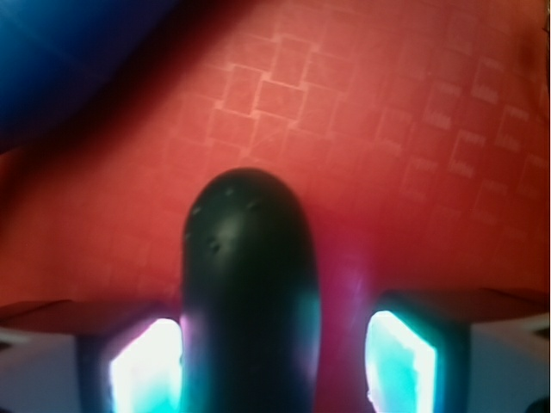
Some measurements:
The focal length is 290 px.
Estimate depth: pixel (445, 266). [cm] 8.3 centimetres.
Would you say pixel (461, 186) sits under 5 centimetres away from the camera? No.
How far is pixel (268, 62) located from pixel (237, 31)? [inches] 0.5 inches.
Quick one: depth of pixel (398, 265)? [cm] 8.4 centimetres.
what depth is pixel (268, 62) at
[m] 0.081 metres.
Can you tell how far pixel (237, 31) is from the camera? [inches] 3.2 inches.
